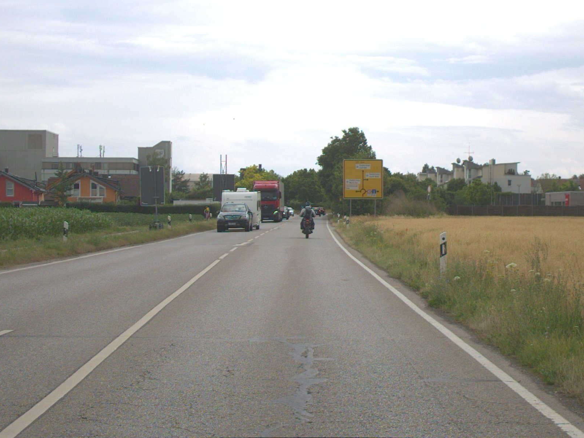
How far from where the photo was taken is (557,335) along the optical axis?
13521 mm

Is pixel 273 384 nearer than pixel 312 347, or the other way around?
pixel 273 384

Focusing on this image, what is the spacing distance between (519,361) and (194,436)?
17.0 feet

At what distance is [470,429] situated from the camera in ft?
29.0

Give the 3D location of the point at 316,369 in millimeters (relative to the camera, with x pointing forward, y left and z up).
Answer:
(11696, -227, -1401)

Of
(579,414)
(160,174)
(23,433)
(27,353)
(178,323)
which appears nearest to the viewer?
(23,433)

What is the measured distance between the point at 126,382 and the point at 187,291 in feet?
33.7

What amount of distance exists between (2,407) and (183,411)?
53.4 inches

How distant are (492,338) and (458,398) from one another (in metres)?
4.68

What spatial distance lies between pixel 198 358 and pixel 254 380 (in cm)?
154

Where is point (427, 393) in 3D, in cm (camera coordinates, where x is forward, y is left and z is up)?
(1040, -113, -144)

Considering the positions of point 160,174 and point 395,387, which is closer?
point 395,387

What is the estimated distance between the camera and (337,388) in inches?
414

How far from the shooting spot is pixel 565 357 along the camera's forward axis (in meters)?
11.9

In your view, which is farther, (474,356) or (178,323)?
(178,323)

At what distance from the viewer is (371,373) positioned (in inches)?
453

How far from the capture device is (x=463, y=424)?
899cm

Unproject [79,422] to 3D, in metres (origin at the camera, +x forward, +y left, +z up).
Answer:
(8.77, 1.48, -1.41)

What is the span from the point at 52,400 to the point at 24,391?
0.54 m

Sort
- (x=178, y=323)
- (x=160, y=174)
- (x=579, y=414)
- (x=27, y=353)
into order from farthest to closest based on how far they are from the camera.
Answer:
(x=160, y=174) → (x=178, y=323) → (x=27, y=353) → (x=579, y=414)

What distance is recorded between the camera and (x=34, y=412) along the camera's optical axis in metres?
9.06

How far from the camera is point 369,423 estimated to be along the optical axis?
29.3ft

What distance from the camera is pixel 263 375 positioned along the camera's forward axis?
1127 centimetres
